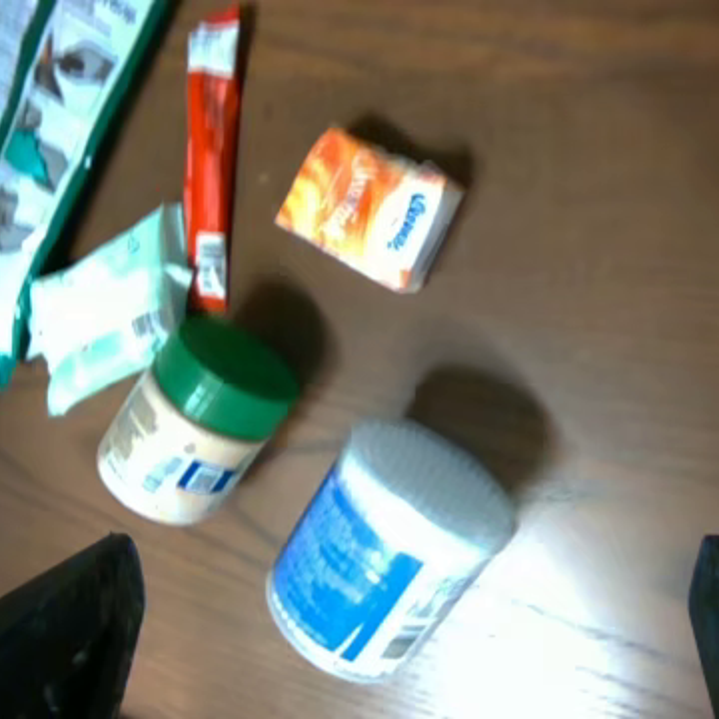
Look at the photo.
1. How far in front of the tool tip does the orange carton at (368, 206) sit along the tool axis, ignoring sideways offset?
Approximately 0.212 meters.
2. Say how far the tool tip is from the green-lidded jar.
Approximately 0.208 meters.
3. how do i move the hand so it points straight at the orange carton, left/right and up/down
Left by 0.019 meters / up by 0.013 meters.
